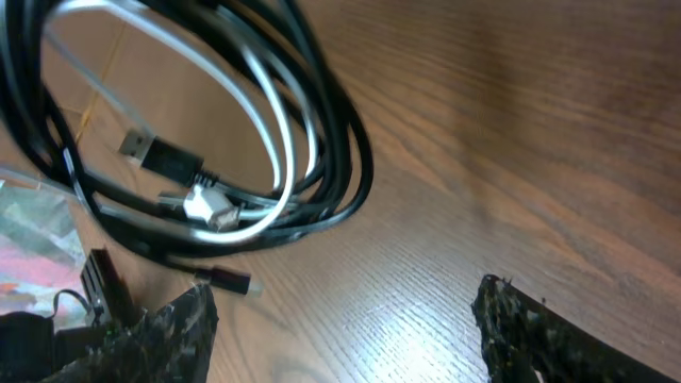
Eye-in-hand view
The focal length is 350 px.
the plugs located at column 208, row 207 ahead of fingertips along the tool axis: 2.1 in
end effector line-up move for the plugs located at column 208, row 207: left by 2.1 in / up by 0.2 in
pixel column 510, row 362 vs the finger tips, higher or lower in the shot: lower
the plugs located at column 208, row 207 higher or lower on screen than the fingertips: higher
